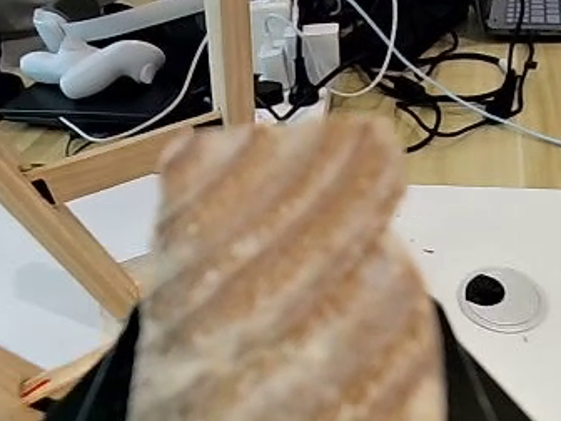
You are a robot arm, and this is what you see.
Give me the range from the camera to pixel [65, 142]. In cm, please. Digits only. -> 62.9
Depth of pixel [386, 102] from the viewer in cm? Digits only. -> 58.9
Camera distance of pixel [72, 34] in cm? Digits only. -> 67.3
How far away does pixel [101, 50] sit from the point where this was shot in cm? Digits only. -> 63.9
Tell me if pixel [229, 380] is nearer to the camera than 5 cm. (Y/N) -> N
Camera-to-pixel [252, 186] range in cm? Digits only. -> 6.9
